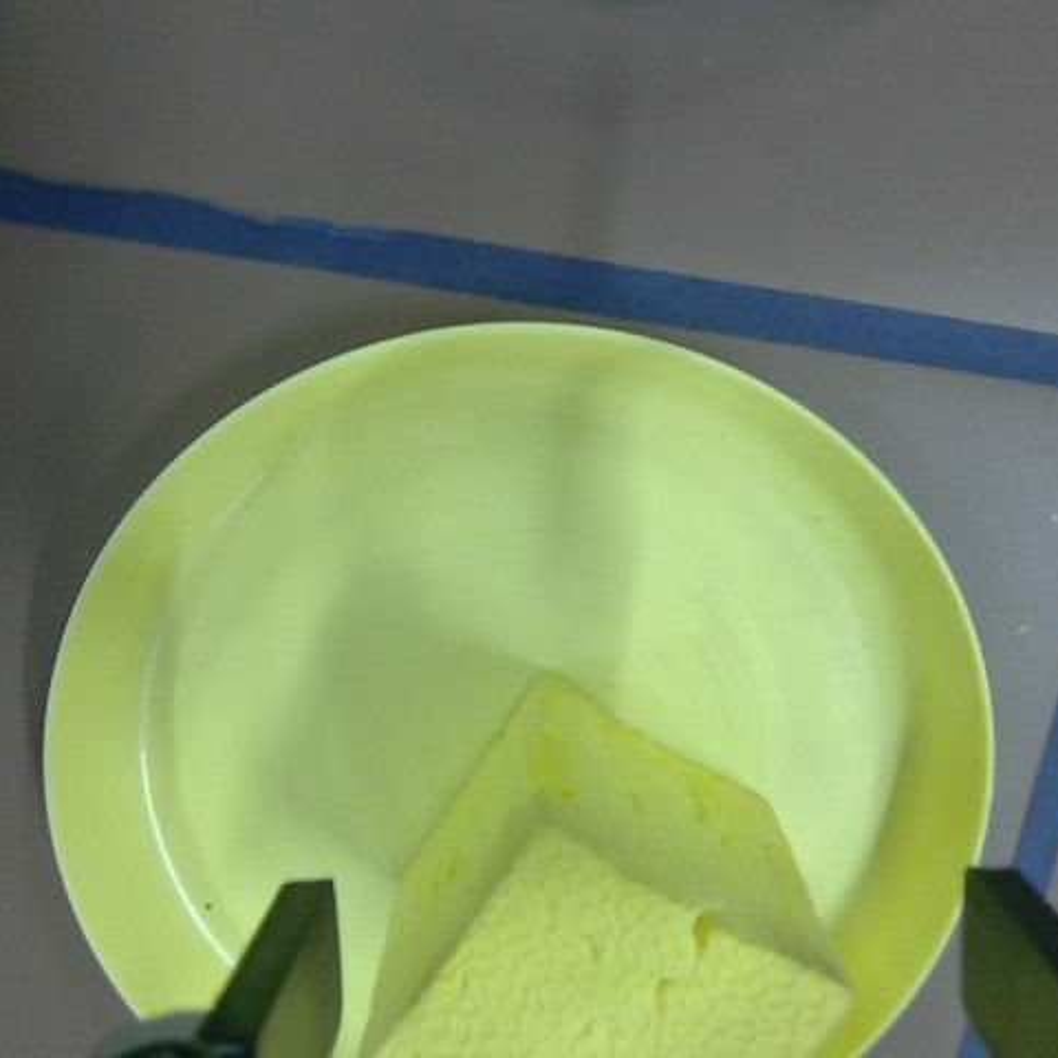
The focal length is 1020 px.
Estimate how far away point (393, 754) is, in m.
0.22
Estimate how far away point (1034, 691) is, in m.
0.23
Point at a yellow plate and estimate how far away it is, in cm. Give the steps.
Position in the image: (457, 512)
Edges: (51, 689), (986, 689)
Size in pixels = 986 − 51 = 935 px
Physical size ≈ 19.2 cm
Distance from the camera = focal length × physical size / size in pixels = 1020 × 19.2 / 935 = 20.9 cm
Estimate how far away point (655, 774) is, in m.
0.21
